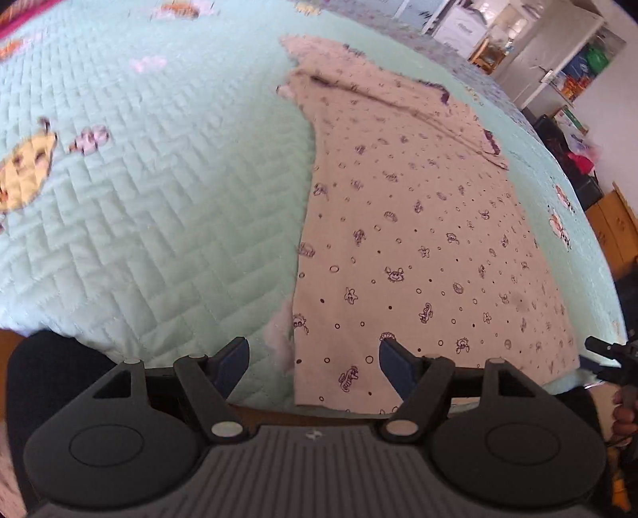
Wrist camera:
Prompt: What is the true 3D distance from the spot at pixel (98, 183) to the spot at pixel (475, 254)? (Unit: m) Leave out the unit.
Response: 0.342

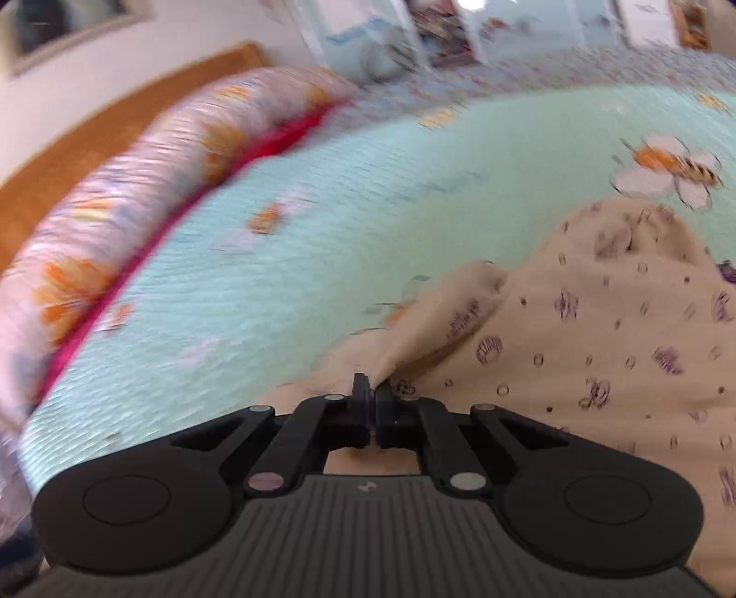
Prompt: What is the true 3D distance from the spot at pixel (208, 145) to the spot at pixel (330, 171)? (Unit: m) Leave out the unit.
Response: 0.404

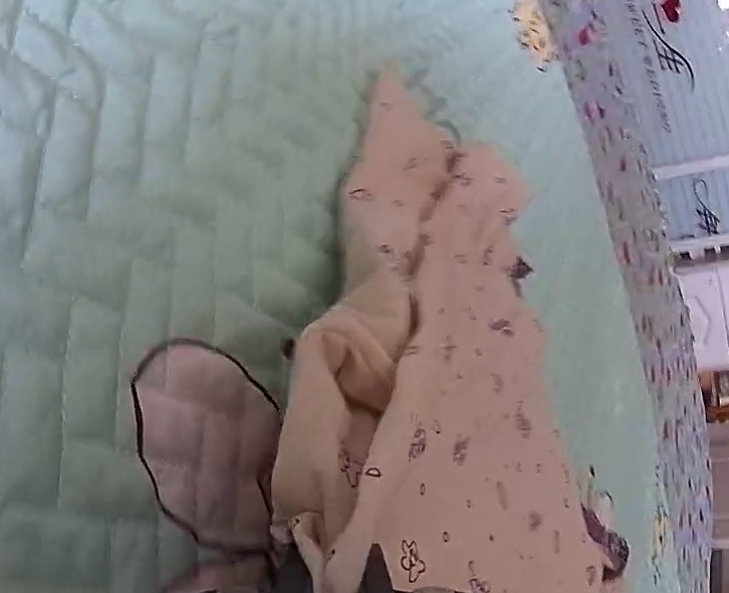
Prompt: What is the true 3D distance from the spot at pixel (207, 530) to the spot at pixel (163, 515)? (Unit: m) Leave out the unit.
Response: 0.014

